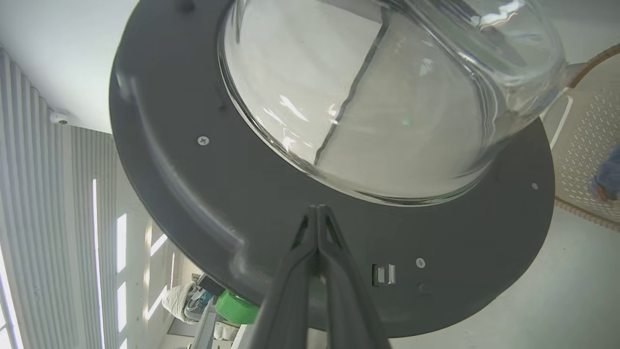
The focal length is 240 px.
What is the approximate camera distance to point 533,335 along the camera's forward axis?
1.345 feet

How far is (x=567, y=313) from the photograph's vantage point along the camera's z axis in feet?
1.216

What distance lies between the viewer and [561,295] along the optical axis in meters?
0.387

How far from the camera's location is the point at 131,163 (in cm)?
11.2

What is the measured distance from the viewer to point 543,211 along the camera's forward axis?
17.9 cm
